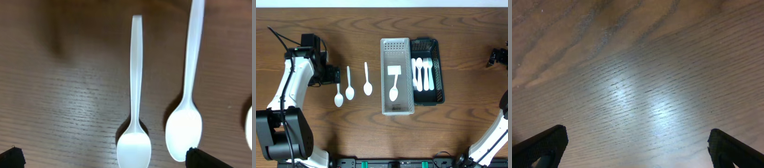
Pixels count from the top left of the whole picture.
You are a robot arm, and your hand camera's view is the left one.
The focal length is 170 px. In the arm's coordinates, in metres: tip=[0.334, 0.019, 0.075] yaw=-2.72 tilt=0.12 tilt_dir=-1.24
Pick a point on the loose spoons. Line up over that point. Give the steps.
Loose spoons: at (134, 152)
Spot straight below the gripper: (101, 101)
Gap right in the image ~ 0.035 m
Gap up in the image ~ -0.053 m
Image right, in the arm's axes = (cos(yaw), sin(yaw)) = (cos(-2.72), sin(-2.72)) = (-0.912, -0.409)
Image up, in the arm's axes = (-sin(yaw), cos(yaw)) = (0.409, -0.912)
Move = gap right * image right + gap up * image up = 0.035 * (-0.912, -0.409) + (-0.053) * (0.409, -0.912) = (-0.054, 0.034) m
Goal = tip + move = (0.334, 0.019) + (-0.054, 0.034) = (0.280, 0.053) m
Length of the move = sqrt((-0.054)**2 + 0.034**2) = 0.064 m
Lined up before moving (within 0.02 m)? 0.064 >= 0.02, so no
